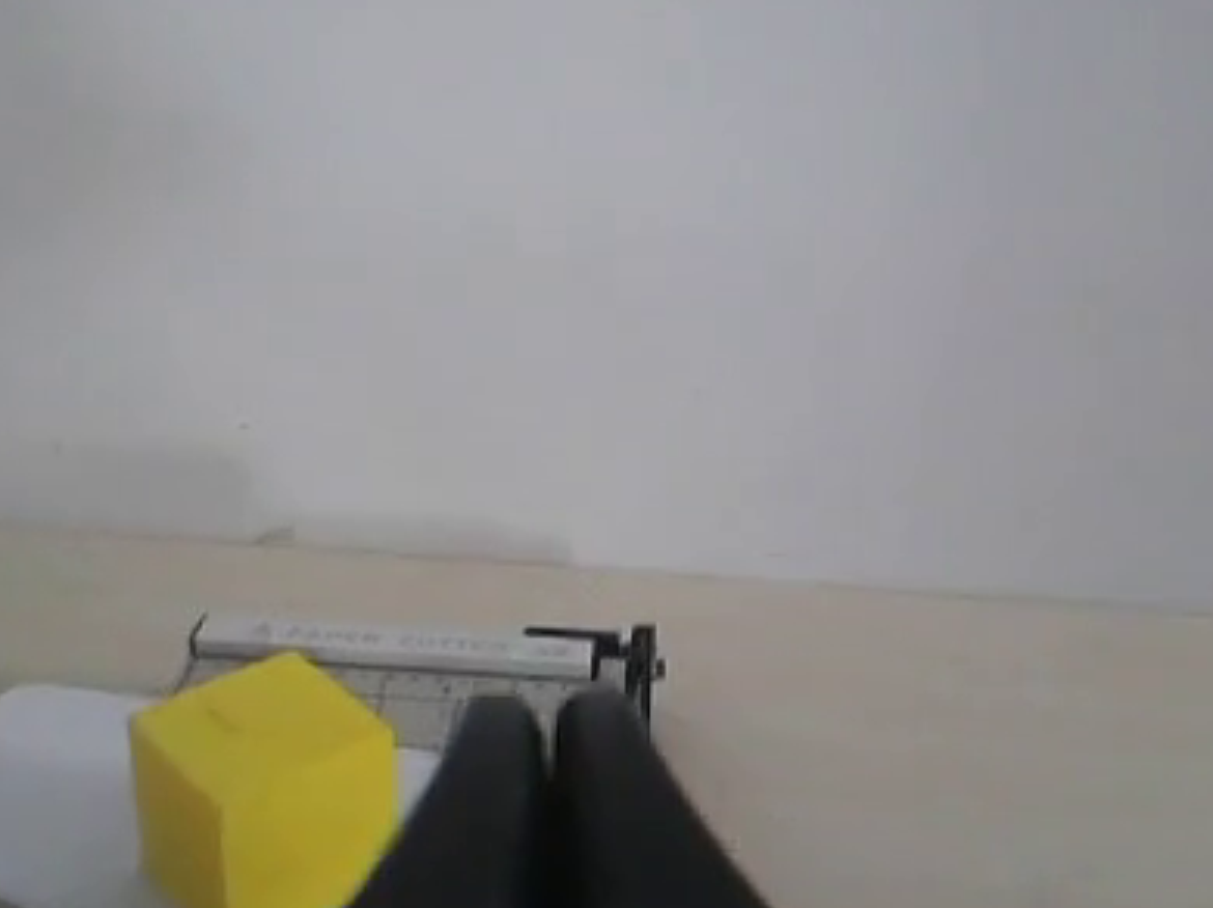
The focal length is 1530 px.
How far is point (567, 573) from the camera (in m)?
0.778
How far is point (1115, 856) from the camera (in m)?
0.584
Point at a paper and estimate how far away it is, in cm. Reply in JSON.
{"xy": [17, 813], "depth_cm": 53.9}
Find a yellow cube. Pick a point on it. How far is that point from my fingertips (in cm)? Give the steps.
Where the fingertips would meet: at (551, 808), depth: about 12.1 cm
Yellow cube: at (265, 769), depth: about 47.0 cm
Ahead = object depth - fingertip depth = 47.0 - 12.1 = 34.9 cm
Right of the fingertips: about -8.7 cm
Down from the fingertips: about 8.7 cm
Distance = sqrt(ahead^2 + right^2 + down^2) = sqrt(34.9^2 + (-8.7)^2 + 8.7^2) = 37.0 cm
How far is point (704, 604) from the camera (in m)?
0.751
